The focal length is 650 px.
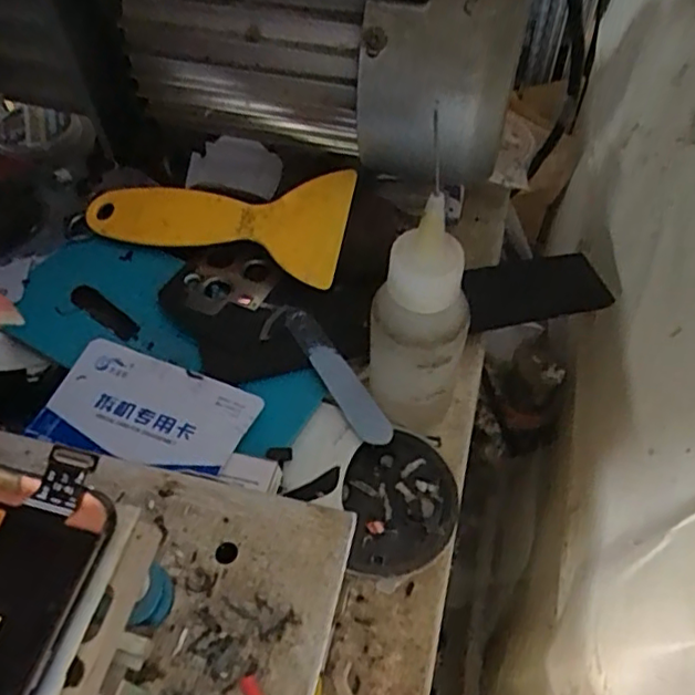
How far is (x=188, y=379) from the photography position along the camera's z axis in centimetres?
26.7

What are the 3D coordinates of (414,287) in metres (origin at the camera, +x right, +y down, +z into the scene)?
(0.022, -0.019, 0.210)

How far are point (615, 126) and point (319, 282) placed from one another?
0.888 feet

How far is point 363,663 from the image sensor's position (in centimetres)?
22.4

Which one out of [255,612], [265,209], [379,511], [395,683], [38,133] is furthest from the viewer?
[38,133]

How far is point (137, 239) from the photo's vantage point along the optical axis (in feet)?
1.03

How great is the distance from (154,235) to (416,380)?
0.15 metres

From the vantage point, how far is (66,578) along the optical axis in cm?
11.4

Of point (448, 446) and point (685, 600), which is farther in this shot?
point (448, 446)

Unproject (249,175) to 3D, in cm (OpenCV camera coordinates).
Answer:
(-5.2, -9.0, 34.4)

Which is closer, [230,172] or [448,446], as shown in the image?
[448,446]

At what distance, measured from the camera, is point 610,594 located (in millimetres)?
226

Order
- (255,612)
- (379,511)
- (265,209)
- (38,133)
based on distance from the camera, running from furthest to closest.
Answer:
(38,133) → (265,209) → (379,511) → (255,612)

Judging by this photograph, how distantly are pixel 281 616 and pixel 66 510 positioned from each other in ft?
0.21

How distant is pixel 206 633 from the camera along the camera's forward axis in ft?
0.52

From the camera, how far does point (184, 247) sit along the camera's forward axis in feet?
1.02

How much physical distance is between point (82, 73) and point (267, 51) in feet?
0.29

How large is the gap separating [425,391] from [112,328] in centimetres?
14.2

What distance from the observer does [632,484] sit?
246mm

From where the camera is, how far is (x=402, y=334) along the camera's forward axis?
0.733ft

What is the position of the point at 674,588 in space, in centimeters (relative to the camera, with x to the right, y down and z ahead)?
(9.2, 6.7, 18.3)

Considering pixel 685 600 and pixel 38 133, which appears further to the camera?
pixel 38 133
